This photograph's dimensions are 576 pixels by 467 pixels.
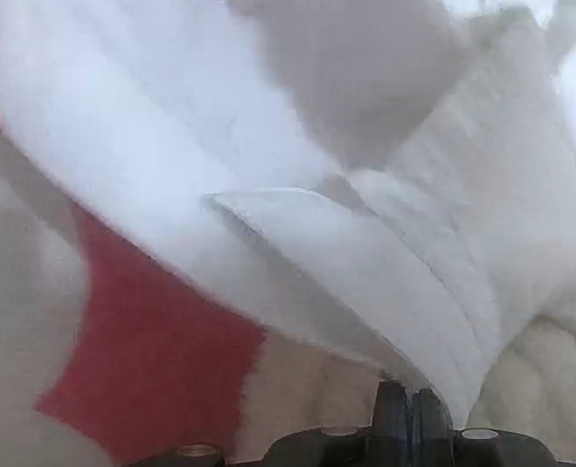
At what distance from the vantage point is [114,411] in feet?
0.67

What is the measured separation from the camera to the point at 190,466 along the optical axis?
3.75 inches

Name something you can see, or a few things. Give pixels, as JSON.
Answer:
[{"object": "white shirt", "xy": [163, 26]}, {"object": "cream fleece garment", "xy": [572, 366]}]

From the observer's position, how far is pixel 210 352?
22.5 centimetres

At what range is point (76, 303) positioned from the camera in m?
0.20

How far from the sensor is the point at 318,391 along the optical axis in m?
0.24

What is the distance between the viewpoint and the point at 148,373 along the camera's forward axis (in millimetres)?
212

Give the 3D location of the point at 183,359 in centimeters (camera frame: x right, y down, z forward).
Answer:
(-3.6, 4.2, 21.9)

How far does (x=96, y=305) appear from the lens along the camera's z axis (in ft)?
0.67

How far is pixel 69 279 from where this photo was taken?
0.650 ft
